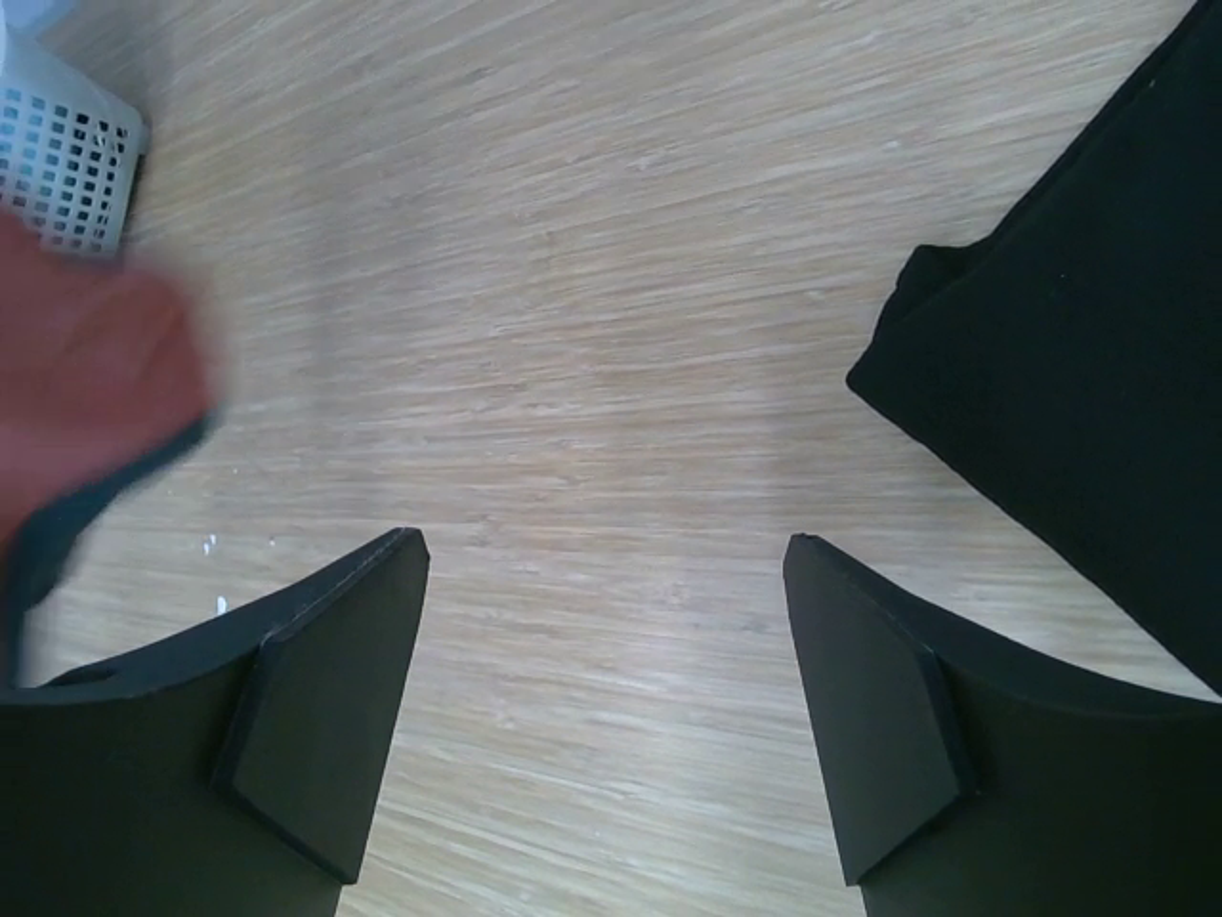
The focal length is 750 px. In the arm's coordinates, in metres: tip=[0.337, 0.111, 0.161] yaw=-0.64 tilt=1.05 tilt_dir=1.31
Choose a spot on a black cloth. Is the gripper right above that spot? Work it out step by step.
Black cloth: at (1045, 352)
Going straight down, the gripper lands at: (828, 529)
Gap right in the image: about 0.071 m
Gap up in the image: about 0.057 m
Image right, in the arm's axes = (cos(yaw), sin(yaw)) = (cos(-0.64), sin(-0.64)) = (0.802, -0.597)
Image up, in the arm's axes = (-sin(yaw), cos(yaw)) = (0.597, 0.802)
Move = gap right * image right + gap up * image up = 0.071 * (0.802, -0.597) + 0.057 * (0.597, 0.802) = (0.091, 0.003) m
New position = tip + move = (0.337, 0.111) + (0.091, 0.003) = (0.428, 0.114) m
Length of the move = sqrt(0.091^2 + 0.003^2) = 0.091 m
Lined up (within 0.02 m)? 0.091 >= 0.02, so no
